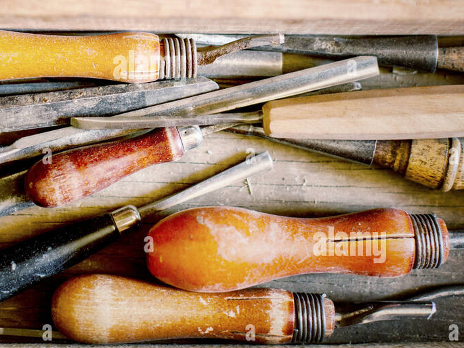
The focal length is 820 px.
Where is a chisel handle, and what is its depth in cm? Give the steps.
Pixel: (289, 246)
Edges: (149, 252), (448, 241)
Apparent size = √((448 - 149)² + (252 - 241)²) = 299 px
Real size ≈ 12.4 cm
Depth = focal length · real size / apparent size = 820 · 12.4 / 299 = 34.0 cm
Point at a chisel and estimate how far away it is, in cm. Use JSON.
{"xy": [381, 112], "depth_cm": 33.4}
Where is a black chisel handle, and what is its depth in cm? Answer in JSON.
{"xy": [16, 269], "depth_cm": 33.7}
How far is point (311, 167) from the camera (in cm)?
37.3
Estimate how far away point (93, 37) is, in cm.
33.8
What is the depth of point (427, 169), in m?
0.353
